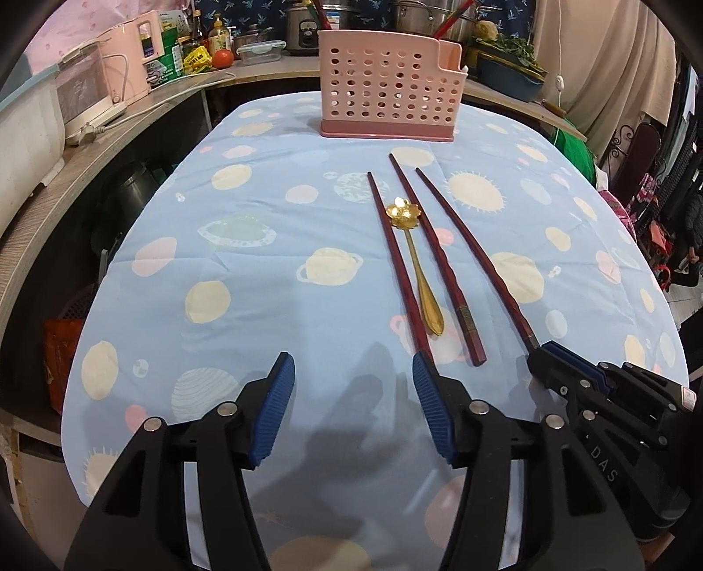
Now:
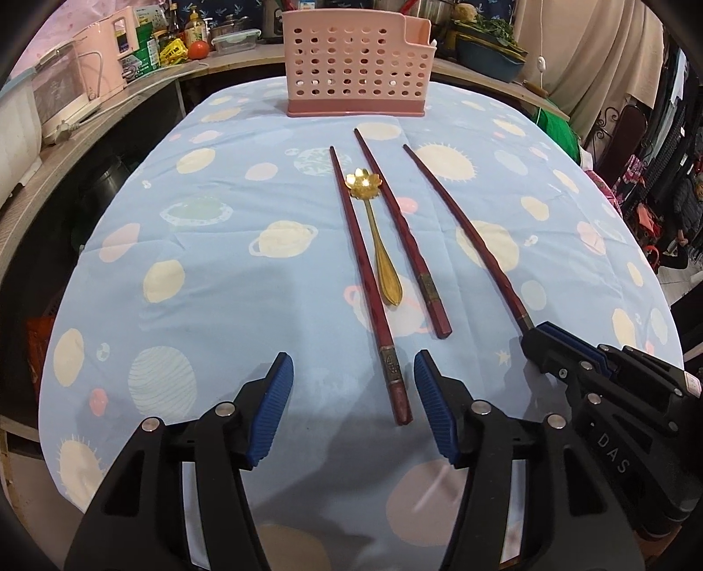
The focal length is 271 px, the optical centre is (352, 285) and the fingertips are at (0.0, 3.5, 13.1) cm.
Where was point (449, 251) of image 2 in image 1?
[483, 283]
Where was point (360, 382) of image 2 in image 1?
[405, 405]
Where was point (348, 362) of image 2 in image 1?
[393, 387]
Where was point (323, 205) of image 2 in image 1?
[365, 233]
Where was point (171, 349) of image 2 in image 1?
[219, 371]
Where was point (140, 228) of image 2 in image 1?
[177, 243]
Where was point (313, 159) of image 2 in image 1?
[352, 184]
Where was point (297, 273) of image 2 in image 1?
[345, 301]
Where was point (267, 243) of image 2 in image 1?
[314, 270]
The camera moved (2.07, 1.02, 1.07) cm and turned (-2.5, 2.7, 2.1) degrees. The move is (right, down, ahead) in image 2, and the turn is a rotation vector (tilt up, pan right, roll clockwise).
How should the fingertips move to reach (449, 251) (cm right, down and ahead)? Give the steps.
Match in image 1: (483, 283)
Lens distortion: too large to triangulate
Depth ≈ 17.5 cm
Right of the camera ≈ 6.6 cm
Down from the camera ≈ -2.3 cm
From the fingertips = (right, down, depth) − fingertips = (6.6, -2.3, 17.5) − (0.0, 3.5, 13.1) = (6.6, -5.8, 4.4) cm
Between the fingers? no
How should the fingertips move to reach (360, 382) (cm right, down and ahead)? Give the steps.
Match in image 1: (405, 405)
Lens distortion: too large to triangulate
Depth ≈ 12.6 cm
Right of the camera ≈ 0.4 cm
Down from the camera ≈ 4.8 cm
From the fingertips = (right, down, depth) − fingertips = (0.4, 4.8, 12.6) − (0.0, 3.5, 13.1) = (0.4, 1.3, -0.5) cm
Between the fingers? maybe
